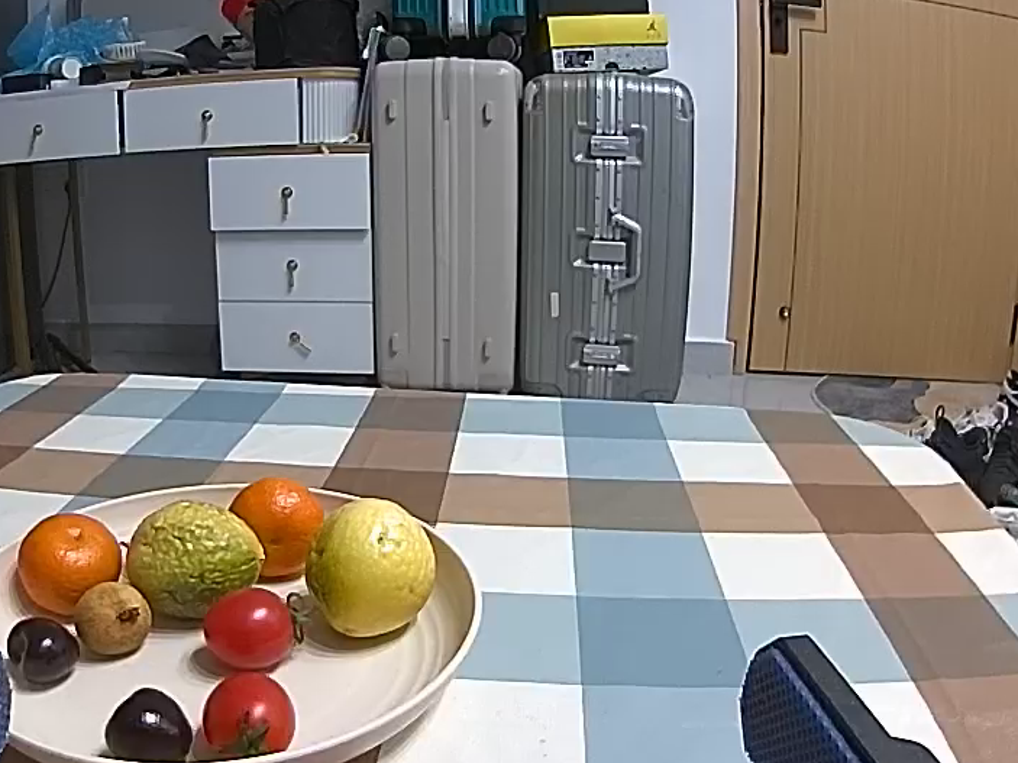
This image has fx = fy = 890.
**Question:** For the small brown fruit at (115, 618) to be kept by the crop, which half of the frame should be trimmed off, right or left?
**Answer:** Right

**Question:** If the yellow-green round fruit at (372, 565) and the small brown fruit at (115, 618) were both pushed leftward across the camera's view, which of the yellow-green round fruit at (372, 565) or the small brown fruit at (115, 618) would be in the lead?
**Answer:** The small brown fruit

**Question:** If this photo were flipped top-to-bottom, would the bumpy green fruit at (194, 558) be to the left or right of the yellow-green round fruit at (372, 565)?
**Answer:** Left

